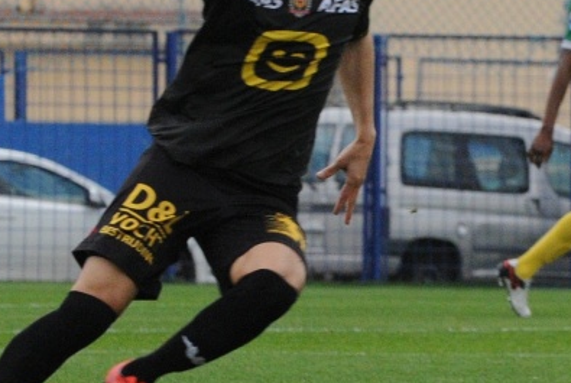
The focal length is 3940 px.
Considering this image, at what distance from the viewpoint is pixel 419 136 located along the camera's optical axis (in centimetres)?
3523

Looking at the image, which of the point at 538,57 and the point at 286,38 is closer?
the point at 286,38

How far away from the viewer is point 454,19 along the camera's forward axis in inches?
1717

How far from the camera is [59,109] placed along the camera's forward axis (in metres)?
36.0

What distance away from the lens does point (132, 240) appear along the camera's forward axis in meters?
11.4

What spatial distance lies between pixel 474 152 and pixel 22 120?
164 inches

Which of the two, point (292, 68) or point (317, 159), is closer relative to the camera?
point (292, 68)

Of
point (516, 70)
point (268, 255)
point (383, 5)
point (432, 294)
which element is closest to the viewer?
point (268, 255)

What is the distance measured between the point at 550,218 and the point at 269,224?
2345 cm

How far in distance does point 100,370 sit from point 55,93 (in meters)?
18.3

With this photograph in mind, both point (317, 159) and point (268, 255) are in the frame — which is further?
point (317, 159)

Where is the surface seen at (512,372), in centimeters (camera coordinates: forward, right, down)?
(1814, 104, 83)

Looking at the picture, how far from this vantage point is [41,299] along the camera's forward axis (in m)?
28.0

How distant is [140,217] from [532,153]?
12.1m

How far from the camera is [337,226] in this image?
1382 inches

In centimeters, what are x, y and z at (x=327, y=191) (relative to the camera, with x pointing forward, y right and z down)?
(3431, 36, 0)

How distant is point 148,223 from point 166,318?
13002mm

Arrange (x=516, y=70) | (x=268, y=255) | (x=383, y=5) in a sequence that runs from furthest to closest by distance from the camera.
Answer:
1. (x=383, y=5)
2. (x=516, y=70)
3. (x=268, y=255)

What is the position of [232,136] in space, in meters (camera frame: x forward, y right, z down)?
(11.78, -0.16, -0.16)

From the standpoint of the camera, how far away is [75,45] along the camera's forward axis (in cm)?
3561

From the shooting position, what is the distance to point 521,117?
115 feet

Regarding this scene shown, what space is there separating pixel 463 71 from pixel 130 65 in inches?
136

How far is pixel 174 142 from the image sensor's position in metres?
11.9
